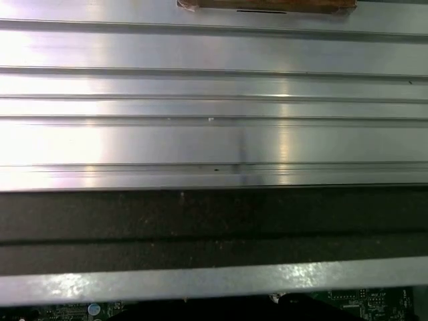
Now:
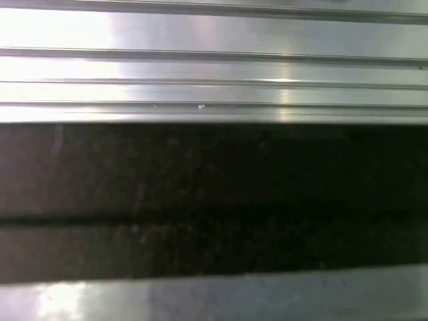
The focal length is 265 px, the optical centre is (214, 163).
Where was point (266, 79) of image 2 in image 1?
[267, 94]
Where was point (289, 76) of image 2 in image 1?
[289, 91]
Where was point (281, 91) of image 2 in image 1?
[281, 105]
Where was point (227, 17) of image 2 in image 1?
[230, 36]
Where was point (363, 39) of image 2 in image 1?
[359, 57]
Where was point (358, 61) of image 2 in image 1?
[354, 78]
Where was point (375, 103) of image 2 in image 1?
[370, 118]
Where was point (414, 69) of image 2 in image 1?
[408, 85]
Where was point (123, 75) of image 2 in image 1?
[132, 91]
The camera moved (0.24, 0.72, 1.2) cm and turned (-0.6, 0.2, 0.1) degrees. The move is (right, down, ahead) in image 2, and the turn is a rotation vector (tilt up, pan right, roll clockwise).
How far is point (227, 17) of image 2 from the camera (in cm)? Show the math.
In image 1: (230, 36)
Lens distortion: small
Corrected for the turn = (230, 36) rotated by (0.6, -0.2, -0.1) degrees = (229, 33)
Shift in y = 33 - 17 = 16 px
Pixels from centre = 33 - 163 = -130 px
Depth = (focal length * move down - pixels from centre * move ahead) / shift = (265 * 0.72 - (-130) * 1.2) / 16 = (190.8 - (-156)) / 16 = 346.8 / 16 = 21.7 cm
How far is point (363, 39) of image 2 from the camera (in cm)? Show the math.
In image 1: (359, 57)
Lens distortion: small
Corrected for the turn = (359, 57) rotated by (0.6, -0.2, -0.1) degrees = (358, 54)
Shift in y = 54 - 39 = 15 px
Pixels from centre = 54 - 163 = -109 px
Depth = (focal length * move down - pixels from centre * move ahead) / shift = (265 * 0.72 - (-109) * 1.2) / 15 = (190.8 - (-130.8)) / 15 = 321.6 / 15 = 21.4 cm
